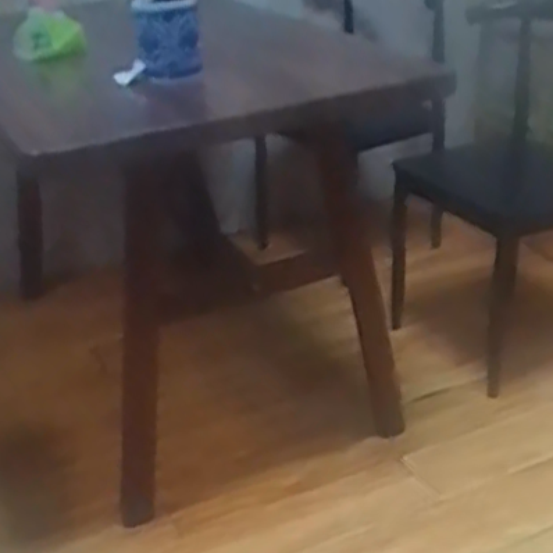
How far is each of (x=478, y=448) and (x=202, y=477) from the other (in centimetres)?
56.2

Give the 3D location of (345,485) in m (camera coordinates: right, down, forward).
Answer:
(0.133, 0.406, 1.684)

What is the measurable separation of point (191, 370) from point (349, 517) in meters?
0.43

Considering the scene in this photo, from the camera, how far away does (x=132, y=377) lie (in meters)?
1.62

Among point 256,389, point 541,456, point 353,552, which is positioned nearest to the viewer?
point 353,552

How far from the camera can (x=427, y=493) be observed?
1.63 m

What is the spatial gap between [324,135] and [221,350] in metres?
0.53

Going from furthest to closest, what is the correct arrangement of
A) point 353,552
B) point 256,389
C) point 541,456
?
point 256,389 > point 541,456 > point 353,552

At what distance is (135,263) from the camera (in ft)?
5.02

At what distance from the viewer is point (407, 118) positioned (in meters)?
1.67

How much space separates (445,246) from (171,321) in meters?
1.27

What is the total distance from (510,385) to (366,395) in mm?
390

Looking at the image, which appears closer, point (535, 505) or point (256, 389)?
point (535, 505)

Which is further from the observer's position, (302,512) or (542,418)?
(542,418)

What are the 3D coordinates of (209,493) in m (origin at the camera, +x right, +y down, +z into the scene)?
(-0.130, 0.418, 1.673)

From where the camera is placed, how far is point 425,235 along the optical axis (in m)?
2.68

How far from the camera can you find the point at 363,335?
1.70 metres

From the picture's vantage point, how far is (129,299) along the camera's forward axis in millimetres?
1535

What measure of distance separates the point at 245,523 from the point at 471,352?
889 mm

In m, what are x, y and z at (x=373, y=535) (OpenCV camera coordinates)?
(0.173, 0.465, 1.549)

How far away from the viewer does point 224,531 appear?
156.8cm

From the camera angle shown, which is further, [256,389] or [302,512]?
[256,389]

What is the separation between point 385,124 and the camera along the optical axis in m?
1.61
